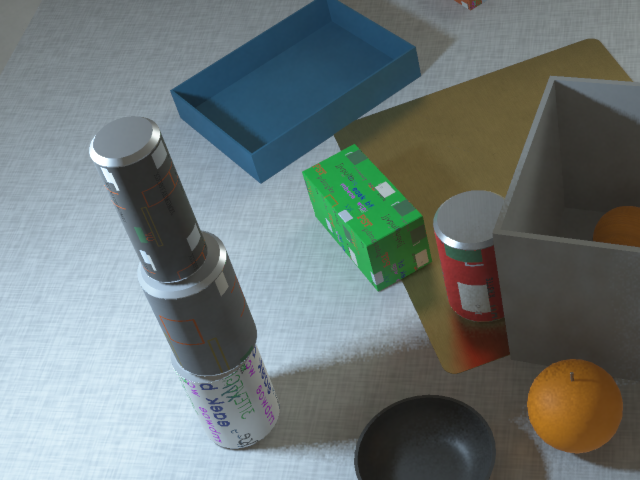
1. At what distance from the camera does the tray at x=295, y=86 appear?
1409 millimetres
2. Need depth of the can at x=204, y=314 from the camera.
929 millimetres
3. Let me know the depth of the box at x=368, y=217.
1138 millimetres
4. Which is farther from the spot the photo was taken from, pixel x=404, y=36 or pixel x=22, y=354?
Pixel x=404, y=36
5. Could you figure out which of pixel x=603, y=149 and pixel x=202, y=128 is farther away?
Pixel x=202, y=128
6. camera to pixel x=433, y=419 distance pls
1026 millimetres
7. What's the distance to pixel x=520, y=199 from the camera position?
1003 millimetres
